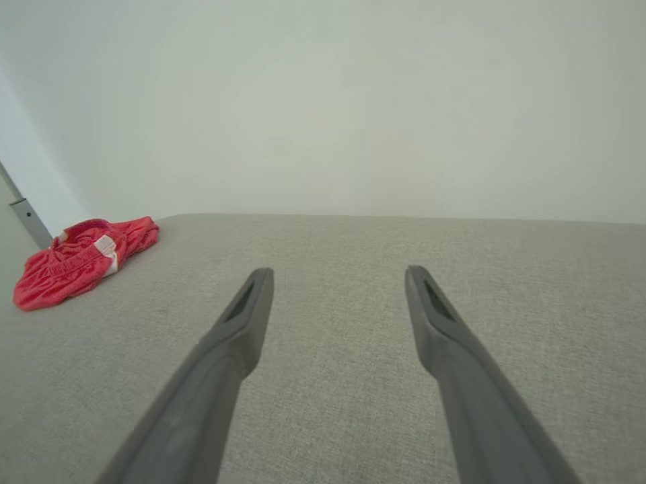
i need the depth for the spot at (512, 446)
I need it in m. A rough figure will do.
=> 0.05 m
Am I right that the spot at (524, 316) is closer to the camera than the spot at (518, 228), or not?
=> yes
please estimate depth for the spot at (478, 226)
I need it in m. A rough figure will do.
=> 0.36 m
